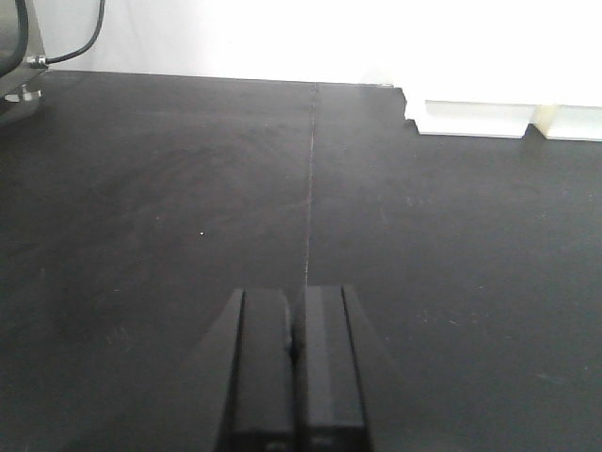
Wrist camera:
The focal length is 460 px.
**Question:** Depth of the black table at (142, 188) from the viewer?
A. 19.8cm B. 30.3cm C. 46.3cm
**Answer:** C. 46.3cm

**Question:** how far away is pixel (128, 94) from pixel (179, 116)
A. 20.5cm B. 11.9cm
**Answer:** B. 11.9cm

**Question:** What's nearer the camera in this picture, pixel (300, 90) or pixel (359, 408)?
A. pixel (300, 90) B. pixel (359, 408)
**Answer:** B. pixel (359, 408)

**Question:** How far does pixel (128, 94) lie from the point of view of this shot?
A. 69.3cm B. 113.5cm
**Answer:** A. 69.3cm

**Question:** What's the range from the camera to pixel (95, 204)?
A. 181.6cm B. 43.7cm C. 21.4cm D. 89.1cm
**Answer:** B. 43.7cm

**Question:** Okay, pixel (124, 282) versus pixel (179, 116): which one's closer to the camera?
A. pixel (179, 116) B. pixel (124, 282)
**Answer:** B. pixel (124, 282)

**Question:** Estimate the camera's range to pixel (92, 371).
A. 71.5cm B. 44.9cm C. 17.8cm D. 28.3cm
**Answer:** D. 28.3cm

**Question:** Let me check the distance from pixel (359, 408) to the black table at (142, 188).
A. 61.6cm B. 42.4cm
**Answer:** B. 42.4cm

